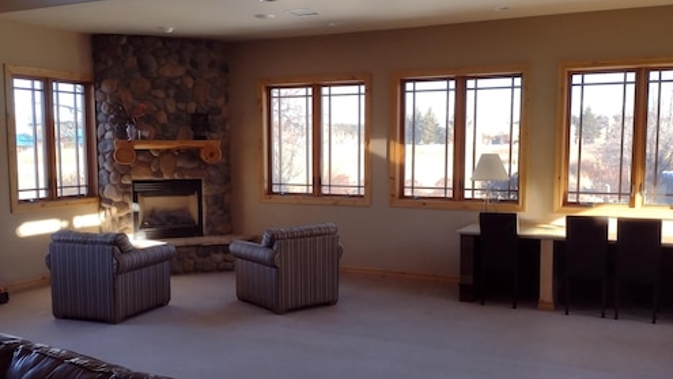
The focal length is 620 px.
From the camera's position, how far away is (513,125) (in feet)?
22.8

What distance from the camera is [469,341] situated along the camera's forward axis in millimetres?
4989

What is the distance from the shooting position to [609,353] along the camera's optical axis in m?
4.68

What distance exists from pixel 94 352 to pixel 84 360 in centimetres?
283

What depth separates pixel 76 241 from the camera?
552 centimetres

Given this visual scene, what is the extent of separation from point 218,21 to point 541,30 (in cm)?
350

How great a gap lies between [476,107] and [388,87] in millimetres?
1090

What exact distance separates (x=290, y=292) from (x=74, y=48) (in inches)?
163

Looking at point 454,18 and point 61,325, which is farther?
point 454,18

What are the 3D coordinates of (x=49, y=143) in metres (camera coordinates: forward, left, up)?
(7.26, 3.34, 0.54)

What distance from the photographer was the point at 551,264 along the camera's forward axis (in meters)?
5.97

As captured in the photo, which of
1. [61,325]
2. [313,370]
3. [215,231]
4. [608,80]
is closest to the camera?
[313,370]

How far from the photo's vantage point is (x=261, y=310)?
593 centimetres

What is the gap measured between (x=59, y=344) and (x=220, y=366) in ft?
4.89

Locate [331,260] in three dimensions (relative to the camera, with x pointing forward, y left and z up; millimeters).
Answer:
(6026, 53, -691)

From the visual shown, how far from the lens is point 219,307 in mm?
6062

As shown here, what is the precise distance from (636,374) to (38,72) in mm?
6656

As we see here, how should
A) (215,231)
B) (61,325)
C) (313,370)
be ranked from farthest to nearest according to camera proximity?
(215,231), (61,325), (313,370)

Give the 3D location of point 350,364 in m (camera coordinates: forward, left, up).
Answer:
(4.45, -0.10, -1.27)

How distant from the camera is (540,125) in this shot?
6.76 m

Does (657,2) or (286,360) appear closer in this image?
(286,360)

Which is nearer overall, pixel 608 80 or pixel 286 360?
pixel 286 360

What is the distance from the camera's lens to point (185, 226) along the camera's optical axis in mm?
8098
